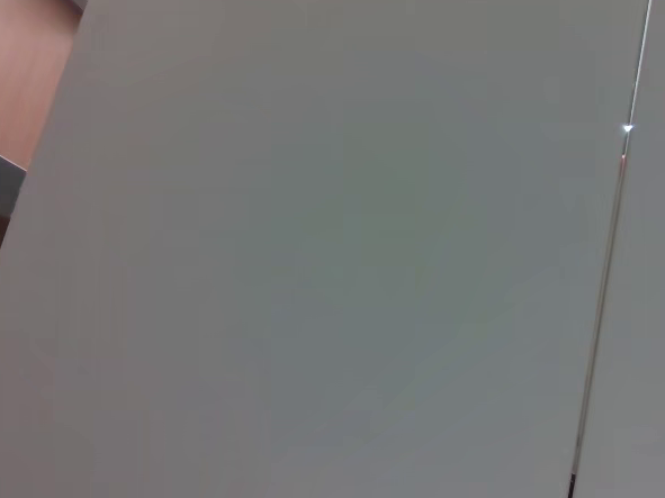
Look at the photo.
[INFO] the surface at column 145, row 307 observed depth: 46.7 centimeters
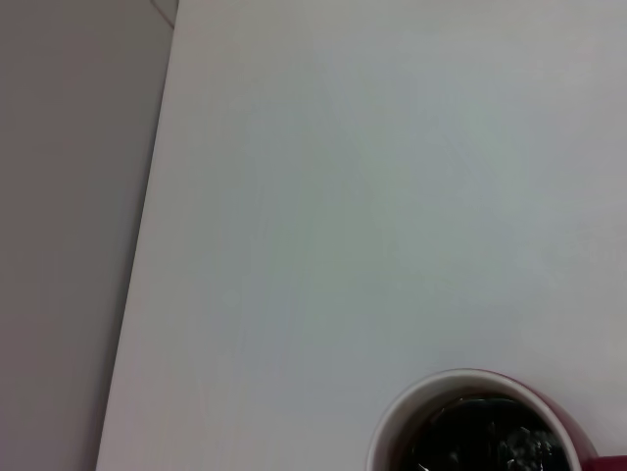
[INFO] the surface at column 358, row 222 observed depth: 37.9 centimeters
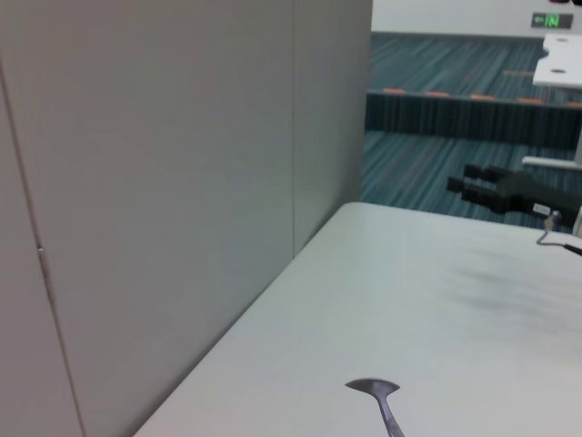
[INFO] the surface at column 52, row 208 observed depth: 40.1 centimeters
